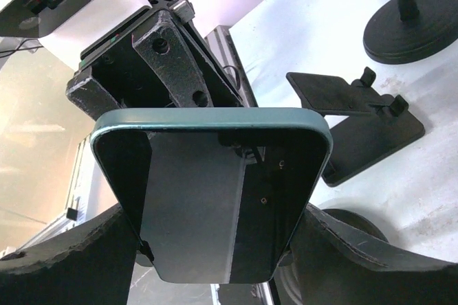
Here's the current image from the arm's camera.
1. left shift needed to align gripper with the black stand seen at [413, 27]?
nope
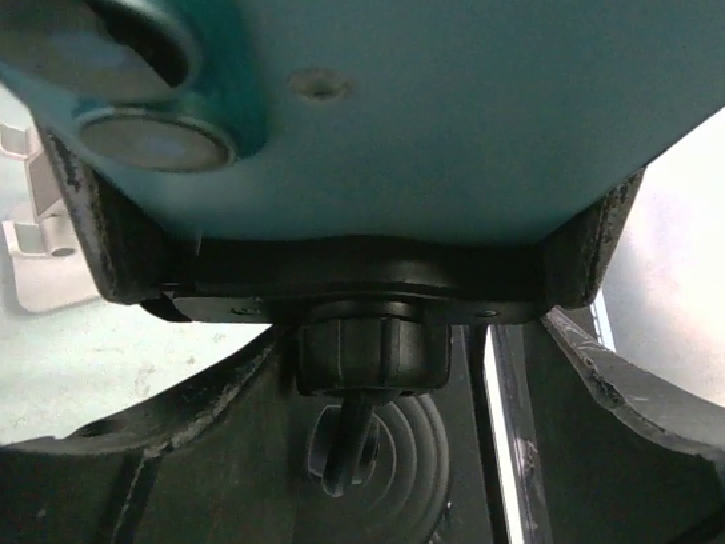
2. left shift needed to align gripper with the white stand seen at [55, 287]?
yep
